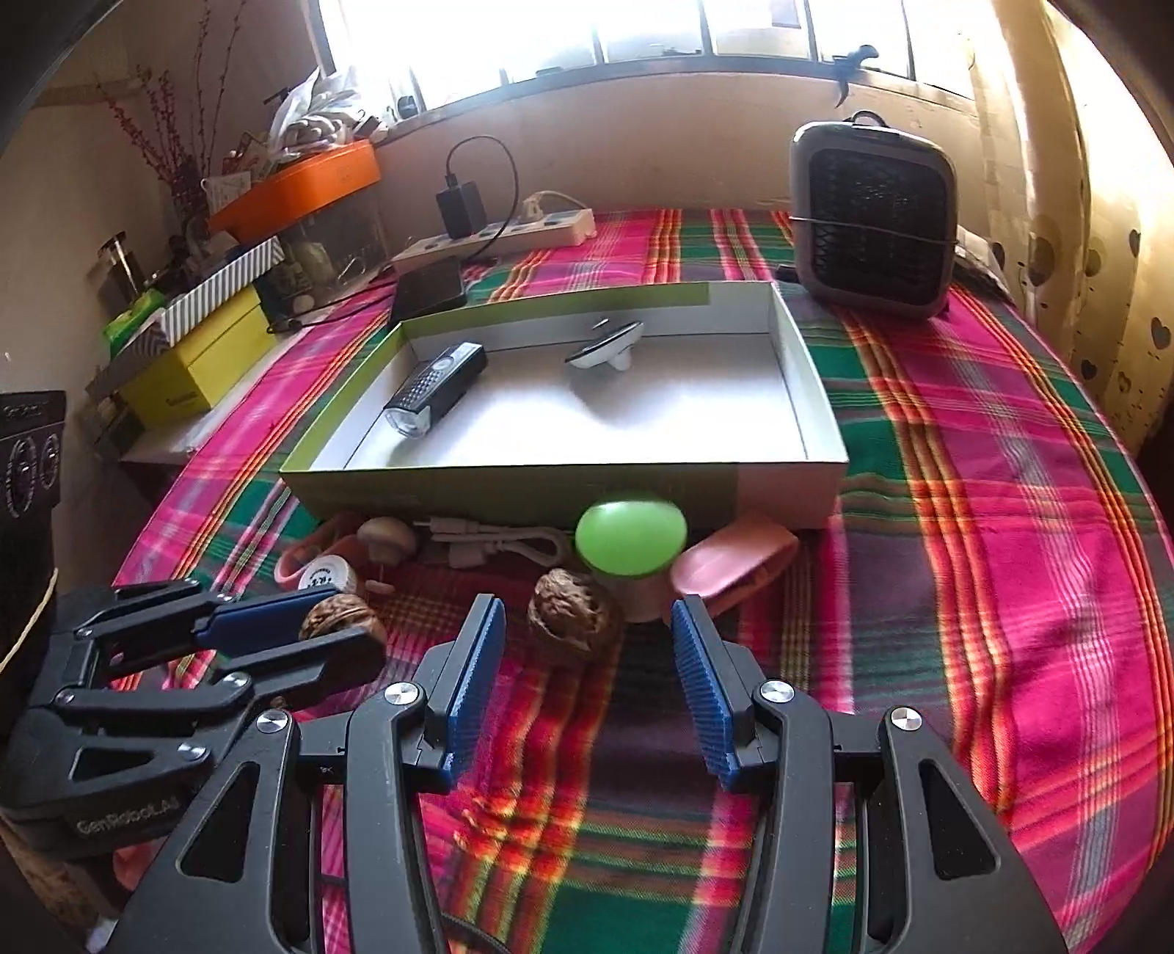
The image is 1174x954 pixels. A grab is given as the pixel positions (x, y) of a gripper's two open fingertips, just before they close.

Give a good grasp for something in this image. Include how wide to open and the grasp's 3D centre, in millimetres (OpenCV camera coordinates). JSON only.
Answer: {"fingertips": [[553, 358], [643, 386]], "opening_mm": 65, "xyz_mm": [6, -66, 240]}

